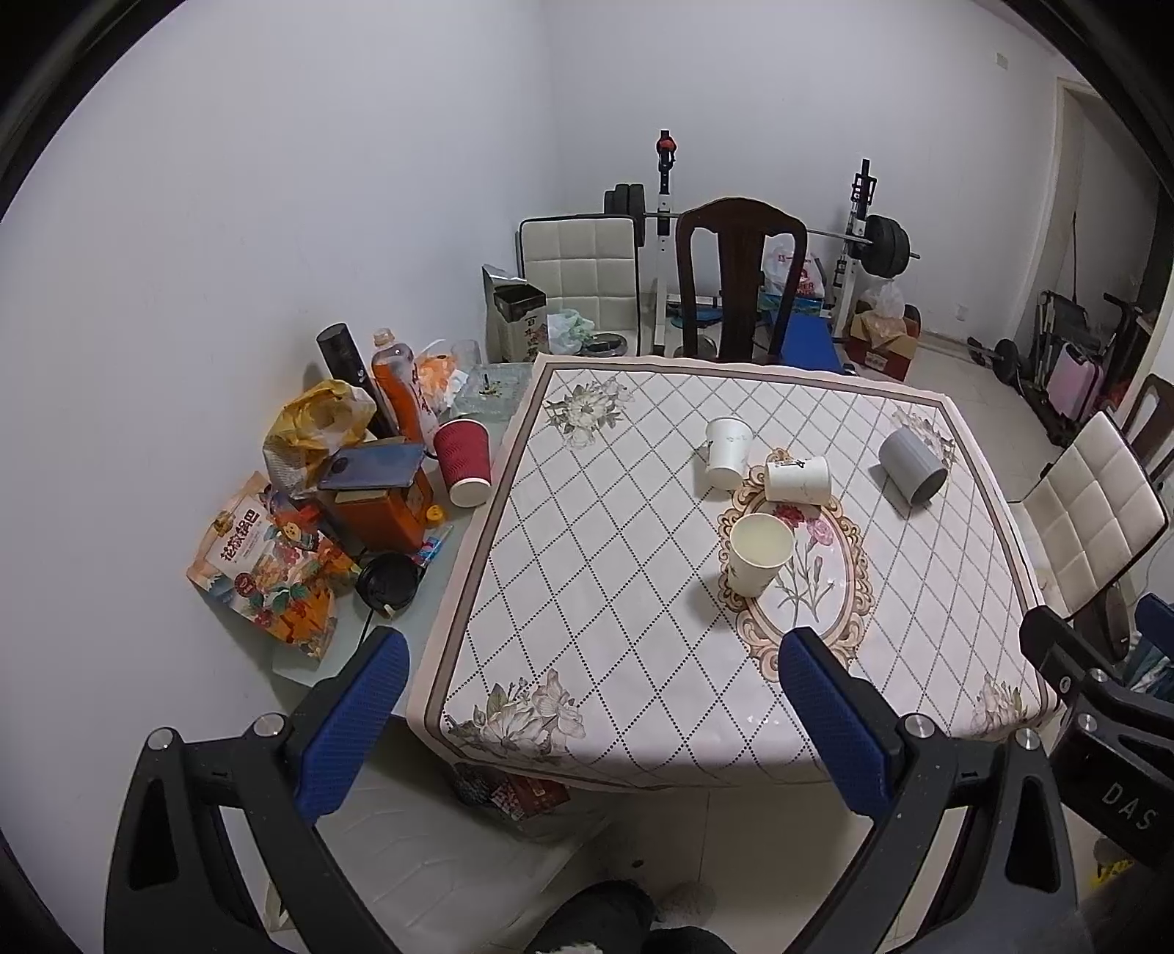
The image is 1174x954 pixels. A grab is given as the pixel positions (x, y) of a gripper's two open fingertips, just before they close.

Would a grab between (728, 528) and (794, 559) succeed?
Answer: Yes

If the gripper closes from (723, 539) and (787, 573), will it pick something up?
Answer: Yes

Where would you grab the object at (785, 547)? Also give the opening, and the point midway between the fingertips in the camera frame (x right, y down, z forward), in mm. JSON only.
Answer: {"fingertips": [[721, 541], [790, 569]], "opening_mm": 90, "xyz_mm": [194, 68, 499]}

